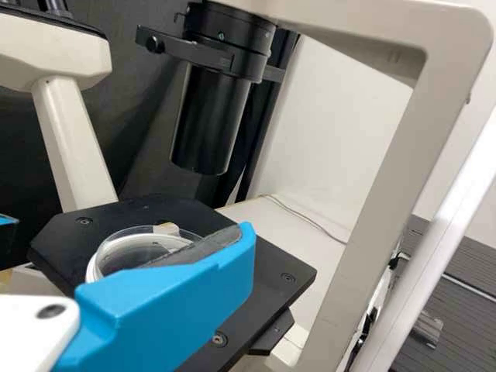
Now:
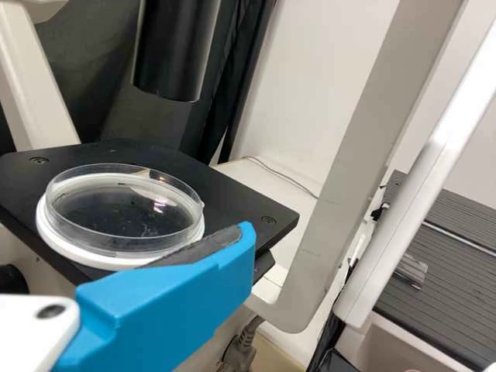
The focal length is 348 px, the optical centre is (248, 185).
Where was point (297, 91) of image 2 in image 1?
[314, 133]
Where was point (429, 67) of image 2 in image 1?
[430, 171]
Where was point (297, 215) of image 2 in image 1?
[315, 271]
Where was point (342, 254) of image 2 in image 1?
[357, 324]
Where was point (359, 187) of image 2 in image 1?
[372, 267]
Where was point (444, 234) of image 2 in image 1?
[460, 286]
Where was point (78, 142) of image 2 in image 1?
[116, 199]
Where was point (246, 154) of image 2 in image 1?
[263, 192]
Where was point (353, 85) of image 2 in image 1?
[368, 129]
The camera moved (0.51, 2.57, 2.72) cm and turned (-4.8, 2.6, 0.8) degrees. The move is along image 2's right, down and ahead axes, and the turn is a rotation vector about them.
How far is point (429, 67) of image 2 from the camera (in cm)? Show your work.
In image 1: (430, 171)
Lens distortion: small
Corrected for the turn = (430, 171) rotated by (4.8, -2.6, -0.8) degrees = (411, 140)
Shift in y = 140 − 67 = 73 px
Pixels from centre = 140 − 185 = -45 px
Depth = (focal length × move down − pixels from centre × move ahead) / shift = (348 × 2.57 − (-45) × 2.72) / 73 = (894.36 − (-122.4)) / 73 = 1016.76 / 73 = 13.9 cm
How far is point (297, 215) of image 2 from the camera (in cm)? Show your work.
In image 1: (315, 271)
Lens distortion: small
Corrected for the turn = (315, 271) rotated by (4.8, -2.6, -0.8) degrees = (299, 239)
Shift in y = 239 − 215 = 24 px
Pixels from centre = 239 − 185 = 54 px
Depth = (focal length × move down − pixels from centre × move ahead) / shift = (348 × 2.57 − 54 × 2.72) / 24 = (894.36 − 146.88) / 24 = 747.48 / 24 = 31.1 cm
